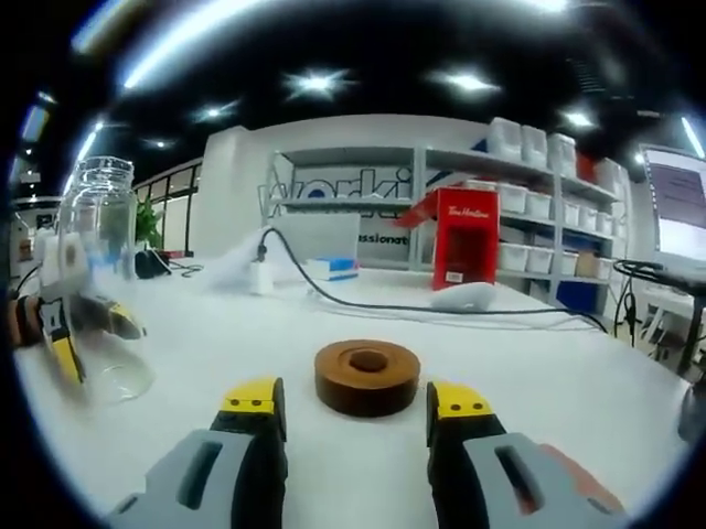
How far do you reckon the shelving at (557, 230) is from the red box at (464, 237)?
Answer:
Straight-line distance, the shelving at (557, 230) to the red box at (464, 237): 2061 millimeters.
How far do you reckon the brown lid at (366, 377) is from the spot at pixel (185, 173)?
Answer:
Straight-line distance, the brown lid at (366, 377) to the spot at pixel (185, 173): 5328 millimeters.
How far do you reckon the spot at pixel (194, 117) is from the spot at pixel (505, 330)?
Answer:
Straight-line distance, the spot at pixel (194, 117) to the spot at pixel (505, 330): 3913 millimeters.
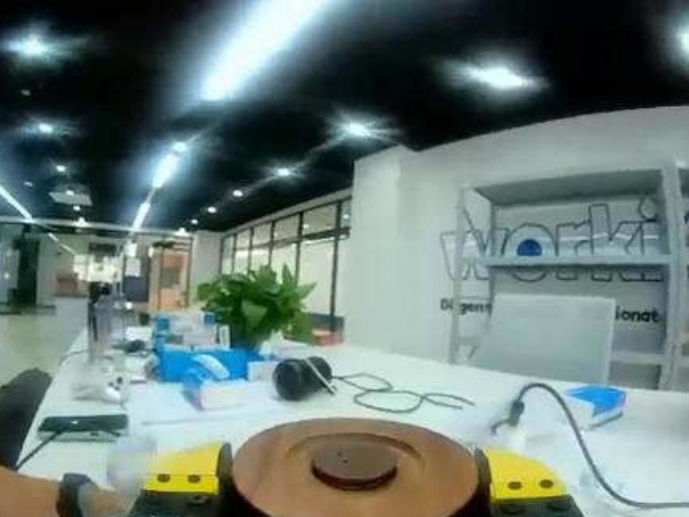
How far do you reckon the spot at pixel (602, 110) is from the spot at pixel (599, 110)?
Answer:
Straight-line distance, the spot at pixel (602, 110) to the spot at pixel (599, 110): 31 millimeters.
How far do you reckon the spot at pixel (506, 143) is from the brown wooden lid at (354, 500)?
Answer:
Straight-line distance, the spot at pixel (506, 143) to the brown wooden lid at (354, 500): 3225 millimeters.
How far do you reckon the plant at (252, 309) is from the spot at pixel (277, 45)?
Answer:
Straight-line distance, the plant at (252, 309) to the spot at pixel (277, 45): 2136 millimeters.
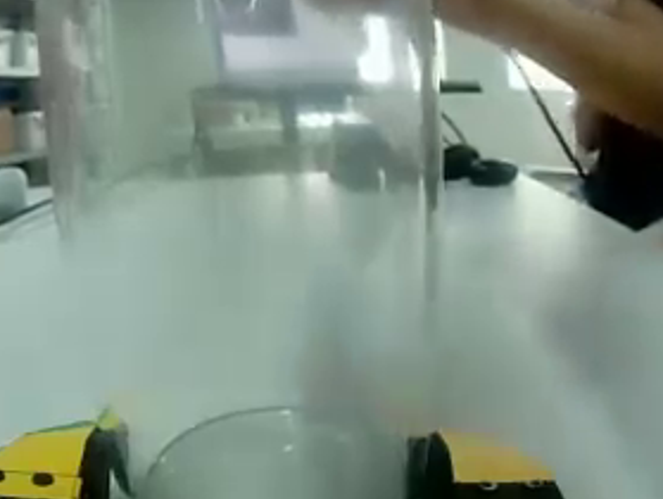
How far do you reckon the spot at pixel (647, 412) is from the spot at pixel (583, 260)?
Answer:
Straight-line distance, the spot at pixel (647, 412) to the spot at pixel (583, 260): 162 millimeters.
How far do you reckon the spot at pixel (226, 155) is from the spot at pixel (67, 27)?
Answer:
Straight-line distance, the spot at pixel (226, 155) to the spot at pixel (67, 27): 36 millimeters.
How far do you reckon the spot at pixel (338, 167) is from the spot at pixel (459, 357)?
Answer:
Straight-line distance, the spot at pixel (338, 167) to the spot at pixel (459, 357): 132 millimeters.
